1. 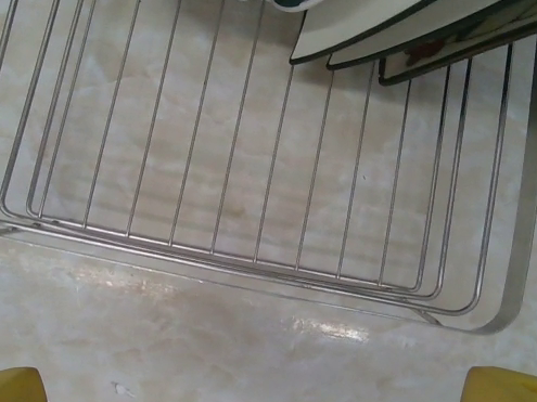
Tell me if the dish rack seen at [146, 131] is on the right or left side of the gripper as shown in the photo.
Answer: left
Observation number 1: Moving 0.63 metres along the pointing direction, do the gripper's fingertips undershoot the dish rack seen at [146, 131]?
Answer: no
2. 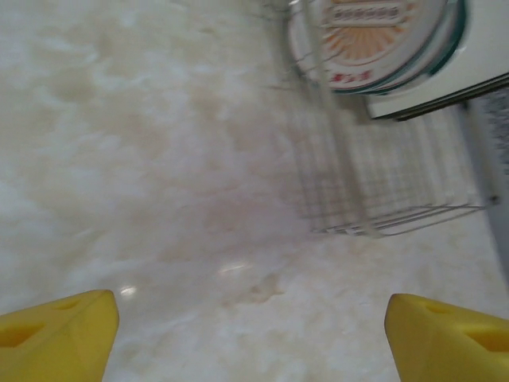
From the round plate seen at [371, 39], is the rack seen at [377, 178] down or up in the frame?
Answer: down
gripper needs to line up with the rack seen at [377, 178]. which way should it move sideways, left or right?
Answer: right
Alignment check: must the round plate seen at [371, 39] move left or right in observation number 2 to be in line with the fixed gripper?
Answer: left
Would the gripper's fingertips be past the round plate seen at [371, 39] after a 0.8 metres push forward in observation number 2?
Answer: yes
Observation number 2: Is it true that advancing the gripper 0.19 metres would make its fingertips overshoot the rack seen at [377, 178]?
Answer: no
